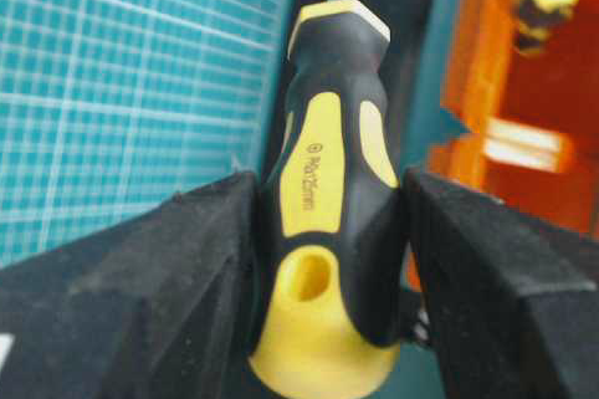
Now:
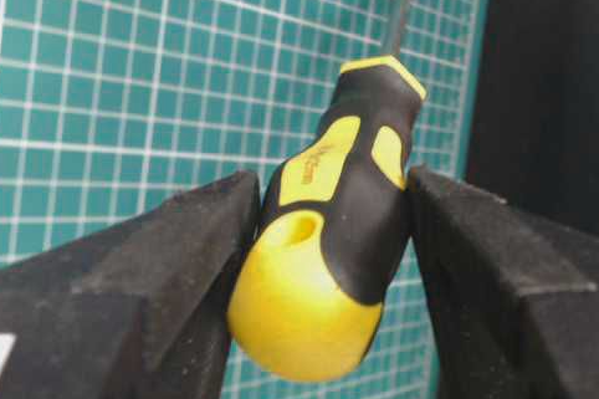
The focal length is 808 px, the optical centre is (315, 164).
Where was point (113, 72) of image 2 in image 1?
out of view
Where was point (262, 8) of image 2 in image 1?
out of view
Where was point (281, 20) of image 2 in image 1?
out of view
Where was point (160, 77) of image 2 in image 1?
out of view
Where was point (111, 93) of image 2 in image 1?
out of view
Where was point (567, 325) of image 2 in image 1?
on the gripper
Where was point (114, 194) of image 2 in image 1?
out of view
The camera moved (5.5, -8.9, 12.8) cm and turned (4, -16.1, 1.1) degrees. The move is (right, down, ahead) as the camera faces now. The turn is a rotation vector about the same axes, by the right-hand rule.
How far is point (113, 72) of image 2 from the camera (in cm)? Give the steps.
Same point in image 1: out of view, so can't triangulate
Estimated depth ≈ 21.7 cm
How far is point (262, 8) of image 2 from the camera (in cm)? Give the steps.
Same point in image 1: out of view, so can't triangulate
Estimated depth ≈ 25.5 cm
